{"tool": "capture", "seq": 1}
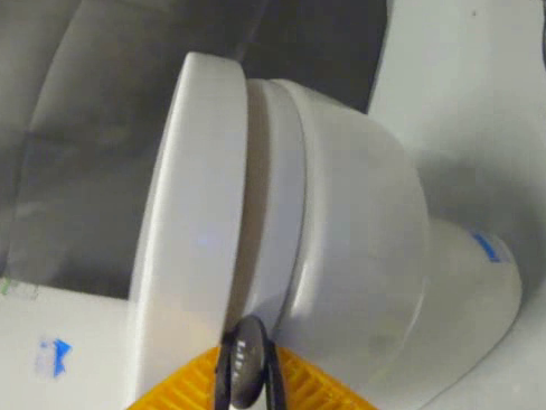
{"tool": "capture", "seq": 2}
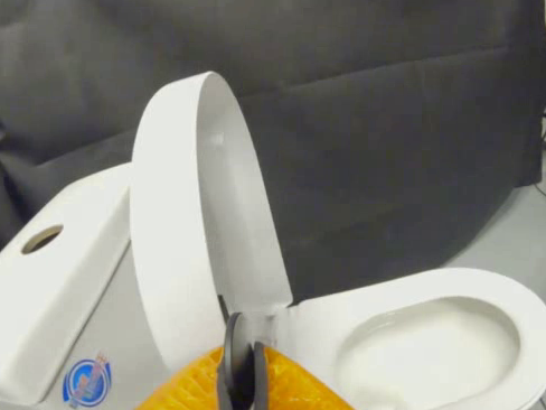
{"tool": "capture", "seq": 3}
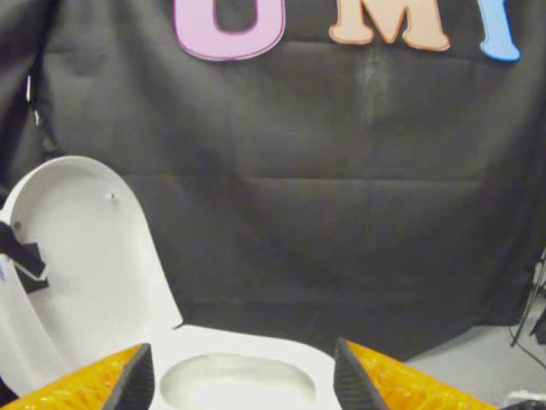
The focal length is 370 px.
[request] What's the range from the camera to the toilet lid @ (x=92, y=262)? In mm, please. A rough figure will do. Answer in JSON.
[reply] {"result_mm": 575}
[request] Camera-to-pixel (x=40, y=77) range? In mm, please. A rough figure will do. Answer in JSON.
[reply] {"result_mm": 724}
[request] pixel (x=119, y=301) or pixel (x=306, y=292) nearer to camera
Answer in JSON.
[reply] {"result": "pixel (x=119, y=301)"}
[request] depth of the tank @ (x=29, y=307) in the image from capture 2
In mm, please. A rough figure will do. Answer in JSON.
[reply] {"result_mm": 190}
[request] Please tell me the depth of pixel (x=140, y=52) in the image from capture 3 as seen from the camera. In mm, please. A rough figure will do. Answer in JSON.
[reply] {"result_mm": 765}
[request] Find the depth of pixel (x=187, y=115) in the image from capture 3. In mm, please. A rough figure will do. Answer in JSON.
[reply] {"result_mm": 806}
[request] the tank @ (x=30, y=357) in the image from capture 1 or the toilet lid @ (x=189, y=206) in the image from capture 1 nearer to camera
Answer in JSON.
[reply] {"result": "toilet lid"}
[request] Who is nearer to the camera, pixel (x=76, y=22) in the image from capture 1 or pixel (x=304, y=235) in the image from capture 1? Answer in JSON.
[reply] {"result": "pixel (x=304, y=235) in the image from capture 1"}
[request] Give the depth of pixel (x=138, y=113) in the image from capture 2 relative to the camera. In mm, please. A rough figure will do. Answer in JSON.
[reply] {"result_mm": 560}
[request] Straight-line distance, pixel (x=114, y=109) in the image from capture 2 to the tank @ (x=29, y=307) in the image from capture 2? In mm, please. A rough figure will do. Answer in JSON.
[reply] {"result_mm": 449}
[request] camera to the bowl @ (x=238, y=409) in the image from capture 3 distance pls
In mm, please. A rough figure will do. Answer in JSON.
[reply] {"result_mm": 569}
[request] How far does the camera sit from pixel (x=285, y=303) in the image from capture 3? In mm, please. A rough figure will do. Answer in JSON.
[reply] {"result_mm": 918}
